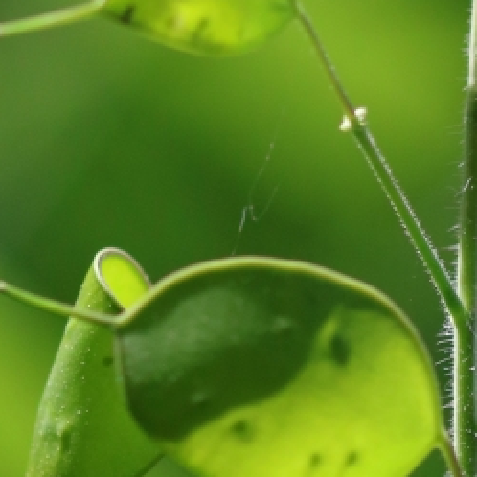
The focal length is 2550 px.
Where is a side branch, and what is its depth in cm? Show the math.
Pixel: (387, 179)
Edges: (295, 6), (464, 324)
Apparent span = sqrt((464 - 295)^2 + (324 - 6)^2) = 360 px
Real span ≈ 3.6 cm
Depth = focal length * real span / apparent span = 2550 * 3.6 / 360 = 25.5 cm
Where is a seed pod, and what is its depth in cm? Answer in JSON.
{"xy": [90, 397], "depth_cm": 26.3}
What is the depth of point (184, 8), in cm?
23.8
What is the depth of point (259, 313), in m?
0.23
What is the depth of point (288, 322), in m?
0.23
